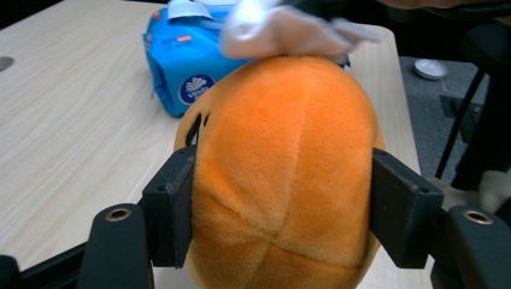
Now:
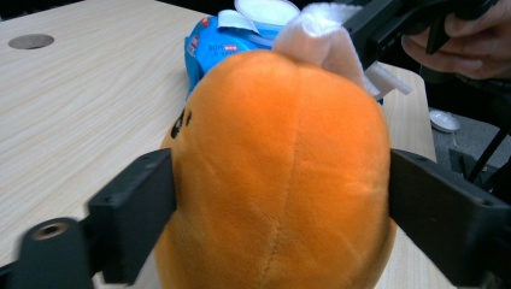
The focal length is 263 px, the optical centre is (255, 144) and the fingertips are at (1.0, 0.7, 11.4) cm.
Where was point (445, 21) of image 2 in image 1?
out of view
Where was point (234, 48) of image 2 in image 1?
[187, 38]
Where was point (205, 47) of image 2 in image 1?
[158, 42]
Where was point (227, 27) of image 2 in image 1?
[177, 17]
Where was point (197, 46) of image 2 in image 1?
[151, 42]
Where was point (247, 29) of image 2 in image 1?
[198, 16]
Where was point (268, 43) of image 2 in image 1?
[221, 27]
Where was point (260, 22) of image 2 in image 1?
[214, 4]
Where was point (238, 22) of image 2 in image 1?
[188, 10]
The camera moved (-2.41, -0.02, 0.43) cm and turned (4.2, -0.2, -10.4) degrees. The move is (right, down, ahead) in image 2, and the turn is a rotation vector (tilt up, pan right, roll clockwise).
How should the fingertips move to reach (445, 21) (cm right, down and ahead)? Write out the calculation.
Same point in image 1: out of view, so can't triangulate
Depth by eye ≈ 12.3 cm
Right of the camera ≈ 9.0 cm
Down from the camera ≈ -5.9 cm
From the fingertips = (right, down, depth) − fingertips = (9.0, -5.9, 12.3) − (1.0, 0.7, 11.4) = (8.0, -6.6, 0.9) cm
Is that point where the fingertips would close? no
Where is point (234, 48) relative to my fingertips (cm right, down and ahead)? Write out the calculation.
Same point in image 1: (187, 38)
Lens distortion: small
Corrected for the turn = (187, 38) rotated by (-4.2, 0.2, 10.4) degrees = (208, 50)
Shift in x = 208 − 234 = -26 px
Pixels from centre = 208 − 255 = -47 px
Depth = (focal length × move right − pixels from centre × move ahead) ÷ shift = (263 × (-2.41) − (-47) × 0.43) ÷ (-26) = (-633.83 − (-20.21)) ÷ (-26) = -613.62 ÷ (-26) = 23.6 cm
Right of the camera = (x − centre x) × depth ÷ focal length = (234 − 255) × 23.6 ÷ 263 = -1.9 cm
Down from the camera = (y − centre y) × depth ÷ focal length = (48 − 144) × 23.6 ÷ 263 = -8.6 cm
From the fingertips = (right, down, depth) − fingertips = (-1.9, -8.6, 23.6) − (1.0, 0.7, 11.4) = (-2.9, -9.3, 12.2) cm
Is that point where the fingertips would close? no
